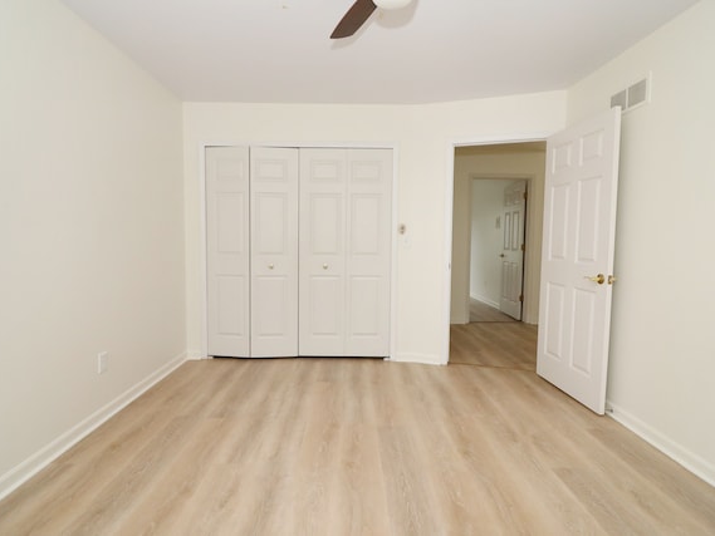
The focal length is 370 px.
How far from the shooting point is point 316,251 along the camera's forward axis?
3.59 meters

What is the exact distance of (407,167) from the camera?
3.52 m

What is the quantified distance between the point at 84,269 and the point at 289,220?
1.74 m

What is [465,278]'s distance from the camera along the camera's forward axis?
17.5ft

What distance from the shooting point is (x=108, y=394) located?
243 cm

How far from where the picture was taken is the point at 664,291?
7.23ft

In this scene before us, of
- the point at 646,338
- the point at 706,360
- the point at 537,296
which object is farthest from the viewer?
the point at 537,296

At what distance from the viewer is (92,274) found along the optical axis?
7.43ft

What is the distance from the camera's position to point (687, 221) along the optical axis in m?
2.05

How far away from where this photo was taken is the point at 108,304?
2422mm

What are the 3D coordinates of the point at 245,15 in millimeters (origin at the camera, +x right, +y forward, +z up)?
(-650, 2109, 1464)

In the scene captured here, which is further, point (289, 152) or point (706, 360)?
point (289, 152)

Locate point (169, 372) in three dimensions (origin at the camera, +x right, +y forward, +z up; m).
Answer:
(-1.68, 3.22, -0.93)

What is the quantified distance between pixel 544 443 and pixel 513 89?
274cm

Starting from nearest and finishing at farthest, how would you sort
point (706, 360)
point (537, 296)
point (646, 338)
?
point (706, 360), point (646, 338), point (537, 296)

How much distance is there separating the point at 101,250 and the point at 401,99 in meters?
2.70

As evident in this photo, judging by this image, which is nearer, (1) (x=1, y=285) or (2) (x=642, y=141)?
(1) (x=1, y=285)

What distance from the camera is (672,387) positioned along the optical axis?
2131 millimetres

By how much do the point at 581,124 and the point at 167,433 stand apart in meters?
3.50

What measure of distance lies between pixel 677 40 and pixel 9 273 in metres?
3.74

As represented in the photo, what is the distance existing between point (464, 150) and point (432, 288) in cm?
237

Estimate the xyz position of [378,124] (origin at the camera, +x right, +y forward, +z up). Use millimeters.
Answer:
(201, 3499, 1370)

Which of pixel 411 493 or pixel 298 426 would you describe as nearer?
pixel 411 493
